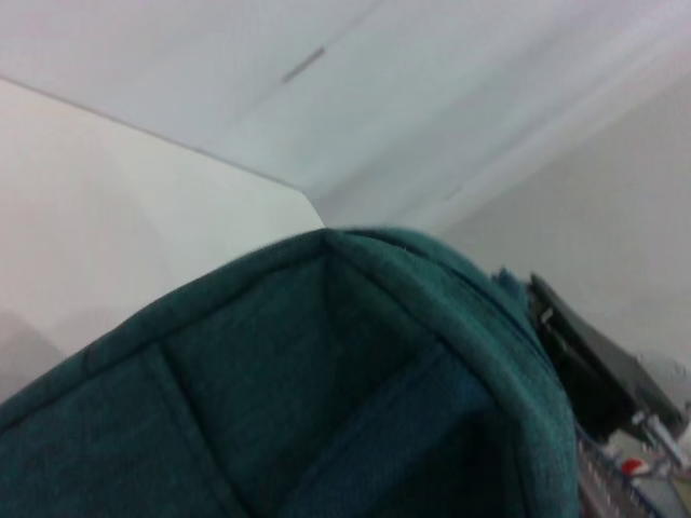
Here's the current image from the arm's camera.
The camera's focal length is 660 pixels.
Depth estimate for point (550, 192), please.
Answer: about 149 cm
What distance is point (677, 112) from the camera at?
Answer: about 140 cm
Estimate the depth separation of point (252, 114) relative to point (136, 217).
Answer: about 13 cm
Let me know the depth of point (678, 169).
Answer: about 143 cm
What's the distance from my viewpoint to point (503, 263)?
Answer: about 153 cm
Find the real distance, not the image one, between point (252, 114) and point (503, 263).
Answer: about 105 cm
